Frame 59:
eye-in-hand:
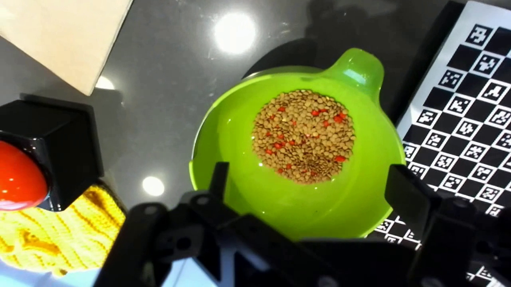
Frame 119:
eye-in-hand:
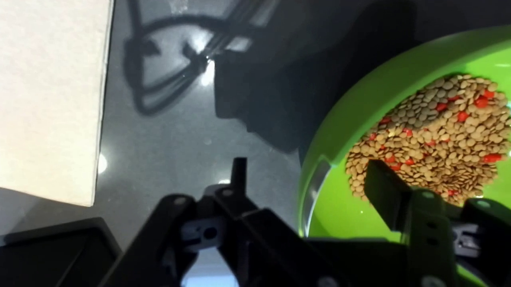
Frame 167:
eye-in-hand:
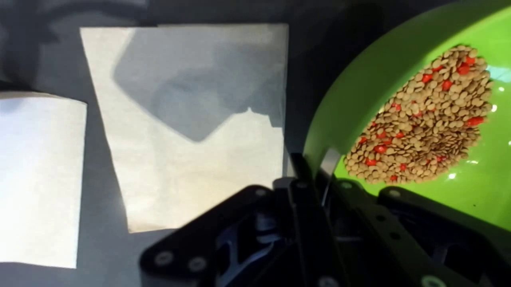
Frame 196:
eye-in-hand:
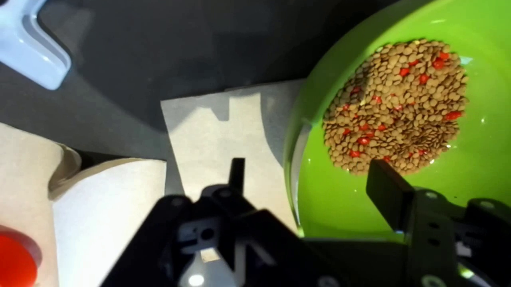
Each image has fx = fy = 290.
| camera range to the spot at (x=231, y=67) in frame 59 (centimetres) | 31.0 |
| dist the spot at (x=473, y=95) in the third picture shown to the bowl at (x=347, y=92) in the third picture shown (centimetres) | 11.9 |
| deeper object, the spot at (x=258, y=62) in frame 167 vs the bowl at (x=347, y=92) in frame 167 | spot at (x=258, y=62) in frame 167 |
